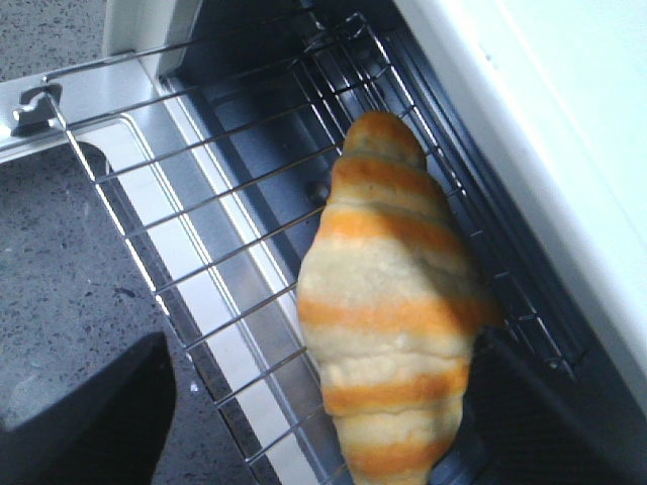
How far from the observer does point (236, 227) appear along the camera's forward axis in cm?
23.6

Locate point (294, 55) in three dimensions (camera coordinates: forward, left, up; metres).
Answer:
(0.277, 0.018, 0.099)

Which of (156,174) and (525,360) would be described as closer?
(525,360)

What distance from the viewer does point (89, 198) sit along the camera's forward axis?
9.74 inches

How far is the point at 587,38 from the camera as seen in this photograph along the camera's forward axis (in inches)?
4.38

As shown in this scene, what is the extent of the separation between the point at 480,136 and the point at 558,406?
0.197ft

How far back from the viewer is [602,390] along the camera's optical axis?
0.823 ft

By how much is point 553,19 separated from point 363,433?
13.6 cm

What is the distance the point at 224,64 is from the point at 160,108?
41mm

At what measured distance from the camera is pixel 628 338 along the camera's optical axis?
0.103m

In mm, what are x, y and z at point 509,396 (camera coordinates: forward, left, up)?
(97, -35, -32)

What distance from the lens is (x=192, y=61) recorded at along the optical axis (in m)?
0.240

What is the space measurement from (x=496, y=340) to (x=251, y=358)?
5.56 inches

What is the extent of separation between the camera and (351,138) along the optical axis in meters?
0.204

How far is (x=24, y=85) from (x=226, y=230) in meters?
0.105

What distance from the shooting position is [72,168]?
248mm

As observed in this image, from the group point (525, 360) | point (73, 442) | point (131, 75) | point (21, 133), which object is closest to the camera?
point (73, 442)

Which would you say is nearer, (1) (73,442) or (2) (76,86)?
(1) (73,442)

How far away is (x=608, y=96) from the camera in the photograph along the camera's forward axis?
10.7cm

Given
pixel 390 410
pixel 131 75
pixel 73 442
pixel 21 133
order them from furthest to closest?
pixel 131 75 → pixel 21 133 → pixel 390 410 → pixel 73 442

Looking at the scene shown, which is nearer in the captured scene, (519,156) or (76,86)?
(519,156)

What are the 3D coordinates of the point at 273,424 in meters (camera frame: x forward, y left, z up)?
(0.218, 0.024, -0.084)

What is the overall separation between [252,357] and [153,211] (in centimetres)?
7.9
